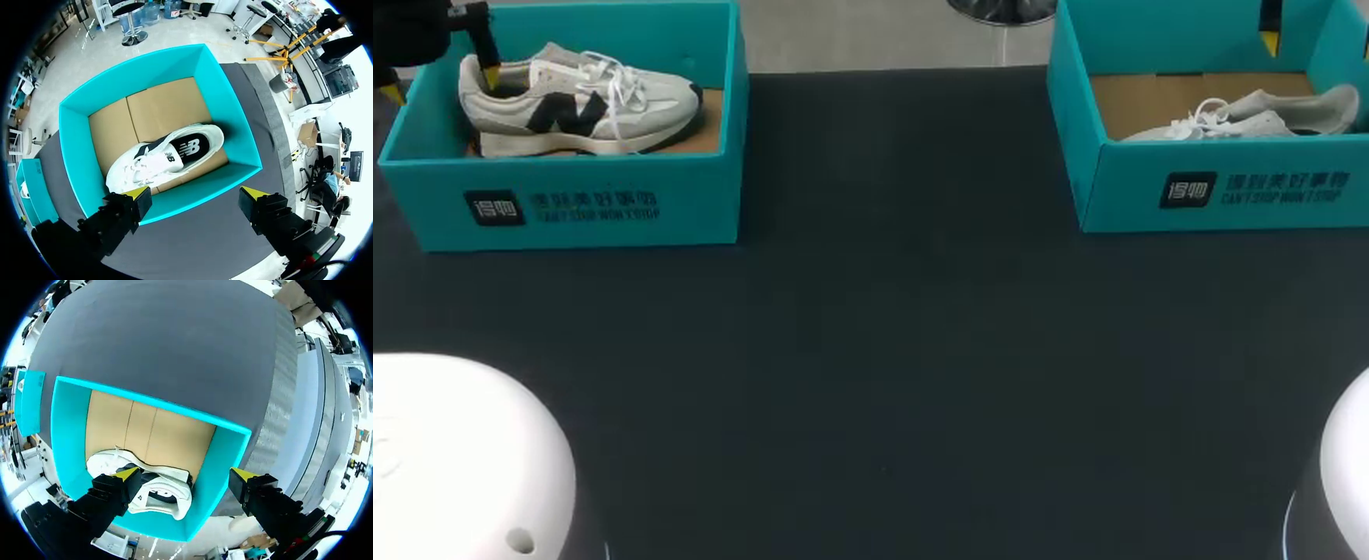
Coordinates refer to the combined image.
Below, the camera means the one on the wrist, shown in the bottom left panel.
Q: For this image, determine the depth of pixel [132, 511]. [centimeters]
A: 19.4 centimeters.
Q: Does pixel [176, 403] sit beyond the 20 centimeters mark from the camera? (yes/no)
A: Yes.
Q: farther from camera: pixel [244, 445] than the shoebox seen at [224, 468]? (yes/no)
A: No.
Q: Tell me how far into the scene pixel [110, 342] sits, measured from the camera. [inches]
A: 9.8 inches.
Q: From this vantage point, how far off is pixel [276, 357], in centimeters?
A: 26.9 centimeters.
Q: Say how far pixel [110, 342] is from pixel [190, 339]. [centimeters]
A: 23.0 centimeters.
